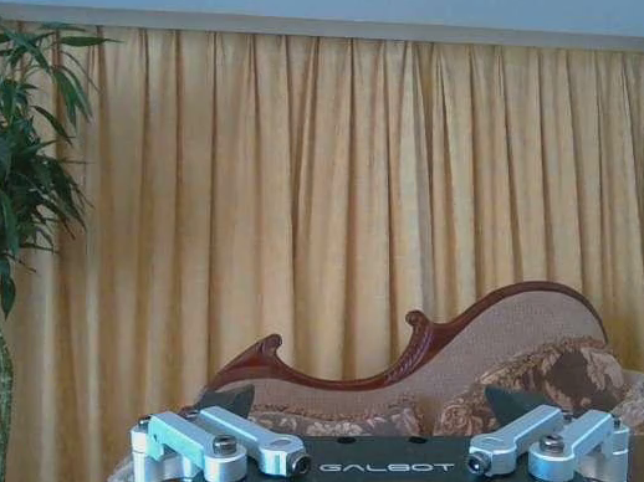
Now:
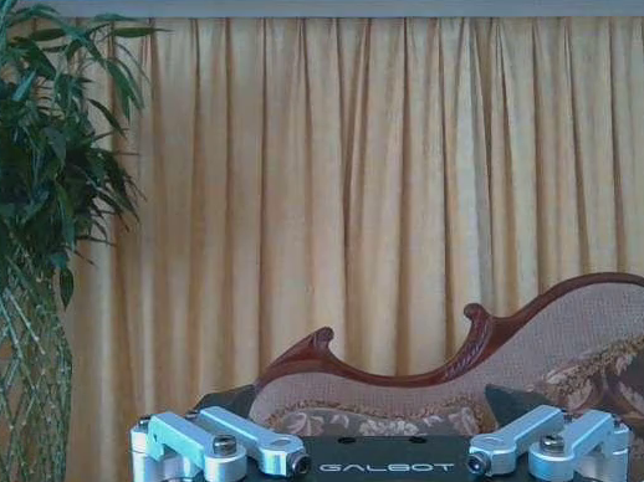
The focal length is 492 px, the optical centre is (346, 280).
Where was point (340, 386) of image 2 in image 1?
[287, 391]
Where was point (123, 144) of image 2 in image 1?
[69, 152]
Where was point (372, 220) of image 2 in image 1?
[319, 231]
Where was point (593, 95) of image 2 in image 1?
[524, 117]
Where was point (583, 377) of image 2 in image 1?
[513, 377]
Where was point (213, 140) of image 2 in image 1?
[162, 150]
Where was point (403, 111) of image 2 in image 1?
[349, 127]
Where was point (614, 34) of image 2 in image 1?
[542, 63]
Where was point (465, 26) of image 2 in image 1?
[408, 49]
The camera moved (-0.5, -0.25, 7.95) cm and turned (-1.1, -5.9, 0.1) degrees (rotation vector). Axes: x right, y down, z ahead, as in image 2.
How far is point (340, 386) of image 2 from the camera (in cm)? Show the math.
Same point in image 1: (287, 391)
Lens distortion: small
Without the rotation = (287, 391) rotated by (1.1, 5.9, -0.1) degrees = (338, 380)
Disparity in y = 380 - 386 = -6 px, too small to triangulate
Depth by eye ≈ 173.6 cm
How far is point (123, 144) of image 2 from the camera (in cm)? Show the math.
Same point in image 1: (69, 152)
Lens distortion: small
Without the rotation = (69, 152) rotated by (1.1, 5.9, -0.1) degrees = (131, 149)
Disparity in x = 131 - 123 = 8 px, too small to triangulate
Depth by eye ≈ 231.3 cm
